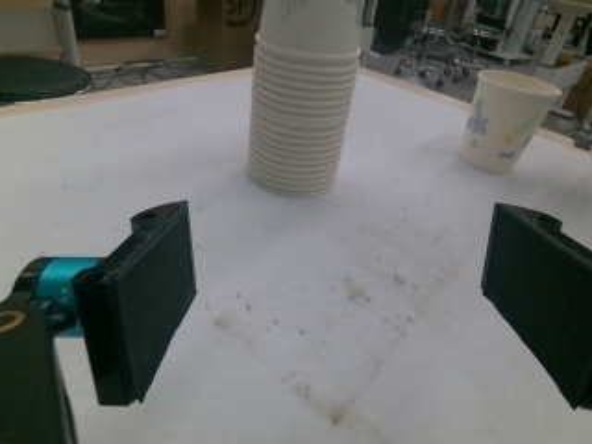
| the white paper cup at <515, 98> physical width | 5.7 cm. |
| longest extent of the white paper cup at <515, 98> | 9.8 cm. |
| distance from camera to the white paper cup at <515, 98> | 34.0 cm. |
